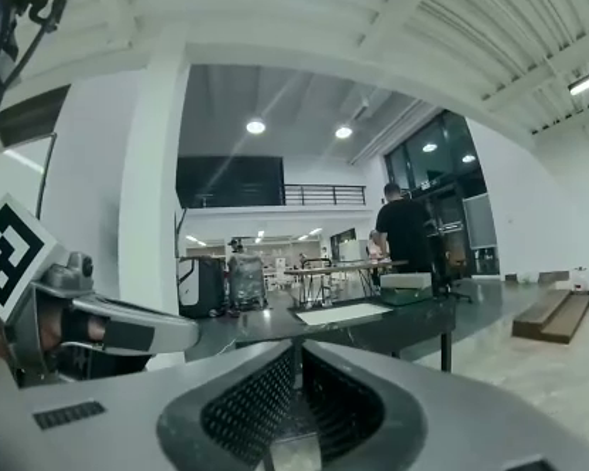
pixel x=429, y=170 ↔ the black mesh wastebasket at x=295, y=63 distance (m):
not found
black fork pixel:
not visible
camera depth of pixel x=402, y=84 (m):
1.6
